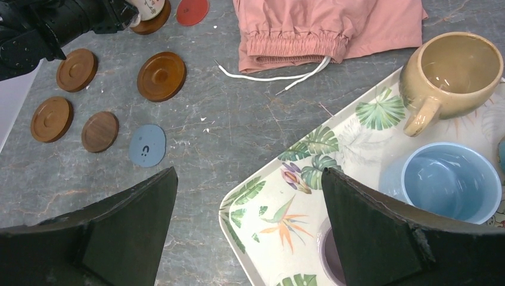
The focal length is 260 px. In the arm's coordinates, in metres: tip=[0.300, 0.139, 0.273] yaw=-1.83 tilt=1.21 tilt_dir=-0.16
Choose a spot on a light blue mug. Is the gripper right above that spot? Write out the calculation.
Light blue mug: at (442, 179)
Going straight down, the gripper lands at: (295, 205)
Error right in the picture ≈ 0.196 m
Error up in the picture ≈ 0.029 m
Picture right, in the arm's axes = (cos(yaw), sin(yaw)) = (cos(-1.83), sin(-1.83)) = (-0.256, -0.967)
Picture up, in the arm's axes = (-sin(yaw), cos(yaw)) = (0.967, -0.256)
Move = error right · picture right + error up · picture up = 0.196 · (-0.256, -0.967) + 0.029 · (0.967, -0.256) = (-0.022, -0.197) m
Goal = tip + move = (0.300, 0.139) + (-0.022, -0.197) = (0.278, -0.058) m
Length of the move = √((-0.022)² + (-0.197)²) = 0.198 m
Lined up (within 0.02 m)? 0.198 ≥ 0.02, so no
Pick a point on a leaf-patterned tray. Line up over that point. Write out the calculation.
Leaf-patterned tray: at (272, 211)
Going straight down, the gripper lands at: (295, 205)
Error right in the picture ≈ -0.036 m
Error up in the picture ≈ -0.009 m
Picture right, in the arm's axes = (cos(yaw), sin(yaw)) = (cos(-1.83), sin(-1.83)) = (-0.256, -0.967)
Picture up, in the arm's axes = (-sin(yaw), cos(yaw)) = (0.967, -0.256)
Move = error right · picture right + error up · picture up = -0.036 · (-0.256, -0.967) + (-0.009) · (0.967, -0.256) = (0.001, 0.037) m
Goal = tip + move = (0.300, 0.139) + (0.001, 0.037) = (0.301, 0.176) m
Length of the move = √(0.001² + 0.037²) = 0.037 m
Already lined up (within 0.02 m)? 0.037 ≥ 0.02, so no
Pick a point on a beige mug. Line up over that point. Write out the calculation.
Beige mug: at (451, 72)
Going straight down, the gripper lands at: (295, 205)
Error right in the picture ≈ 0.227 m
Error up in the picture ≈ 0.172 m
Picture right, in the arm's axes = (cos(yaw), sin(yaw)) = (cos(-1.83), sin(-1.83)) = (-0.256, -0.967)
Picture up, in the arm's axes = (-sin(yaw), cos(yaw)) = (0.967, -0.256)
Move = error right · picture right + error up · picture up = 0.227 · (-0.256, -0.967) + 0.172 · (0.967, -0.256) = (0.108, -0.264) m
Goal = tip + move = (0.300, 0.139) + (0.108, -0.264) = (0.408, -0.125) m
Length of the move = √(0.108² + (-0.264)²) = 0.285 m
Already lined up (within 0.02 m)? 0.285 ≥ 0.02, so no
